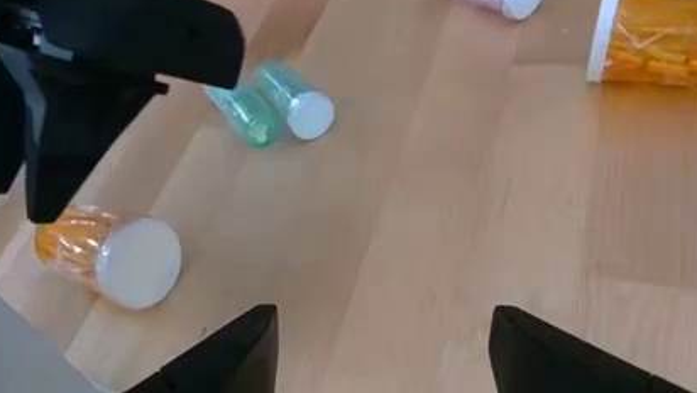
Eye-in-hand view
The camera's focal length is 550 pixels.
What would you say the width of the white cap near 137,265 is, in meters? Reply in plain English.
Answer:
Width-wise, the white cap near 137,265 comes in at 0.043 m.
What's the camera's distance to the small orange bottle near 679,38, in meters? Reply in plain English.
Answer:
Along the camera's viewing axis, the small orange bottle near 679,38 is 0.252 m out.
